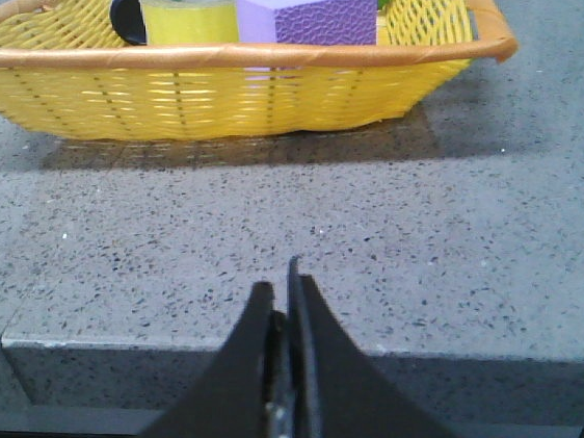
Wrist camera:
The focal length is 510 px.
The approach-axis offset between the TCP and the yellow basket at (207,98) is 161 mm.
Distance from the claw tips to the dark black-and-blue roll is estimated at 350 mm.
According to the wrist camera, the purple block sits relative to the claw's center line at 58 mm up.
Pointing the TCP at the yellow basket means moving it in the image up.
